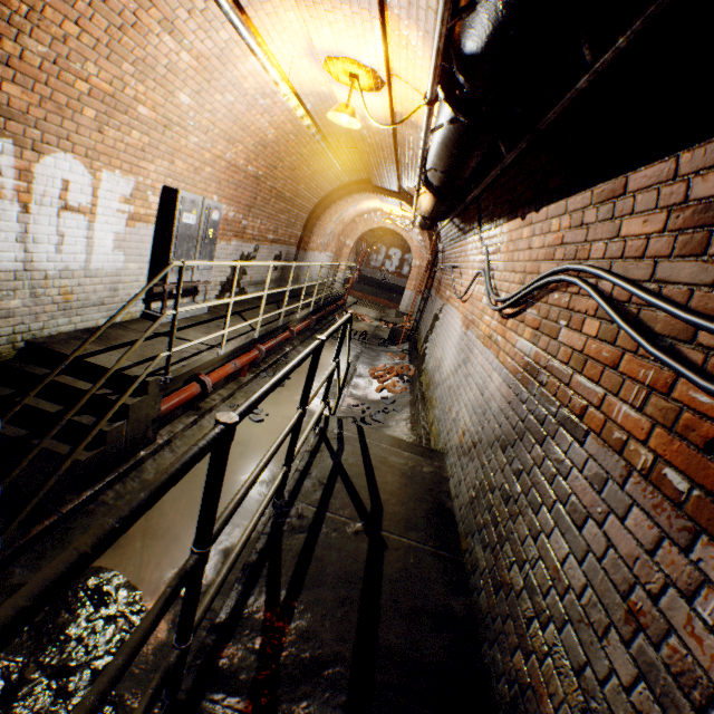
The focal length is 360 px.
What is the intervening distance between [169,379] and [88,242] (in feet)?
6.12

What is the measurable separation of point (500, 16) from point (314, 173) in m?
8.60

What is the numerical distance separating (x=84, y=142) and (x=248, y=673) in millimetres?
4694

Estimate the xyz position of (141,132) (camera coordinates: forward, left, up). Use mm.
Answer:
(4137, 2501, 2605)

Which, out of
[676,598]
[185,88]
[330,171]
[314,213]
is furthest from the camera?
[314,213]

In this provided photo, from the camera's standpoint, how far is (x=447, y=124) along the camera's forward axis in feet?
6.61

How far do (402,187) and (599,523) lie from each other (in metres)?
10.6

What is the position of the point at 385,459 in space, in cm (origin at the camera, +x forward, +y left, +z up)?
(354, -28, -101)

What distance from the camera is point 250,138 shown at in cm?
585

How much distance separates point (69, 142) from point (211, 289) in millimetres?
3740

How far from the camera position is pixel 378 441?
151 inches

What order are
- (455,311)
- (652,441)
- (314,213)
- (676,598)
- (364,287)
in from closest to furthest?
(676,598)
(652,441)
(455,311)
(314,213)
(364,287)

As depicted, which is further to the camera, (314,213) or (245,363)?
(314,213)

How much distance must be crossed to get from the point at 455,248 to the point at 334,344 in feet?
16.0

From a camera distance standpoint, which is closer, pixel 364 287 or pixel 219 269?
pixel 219 269

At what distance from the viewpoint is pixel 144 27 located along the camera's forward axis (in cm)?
326

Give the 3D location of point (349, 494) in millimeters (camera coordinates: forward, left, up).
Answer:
(2875, 58, -1110)

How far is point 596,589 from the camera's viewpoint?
4.25 ft

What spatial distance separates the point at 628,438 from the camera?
134 centimetres

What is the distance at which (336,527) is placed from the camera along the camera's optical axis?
2506 mm

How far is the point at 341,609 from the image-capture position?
1.95 metres

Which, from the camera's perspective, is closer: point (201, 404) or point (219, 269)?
point (201, 404)

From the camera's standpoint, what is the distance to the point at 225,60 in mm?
4094
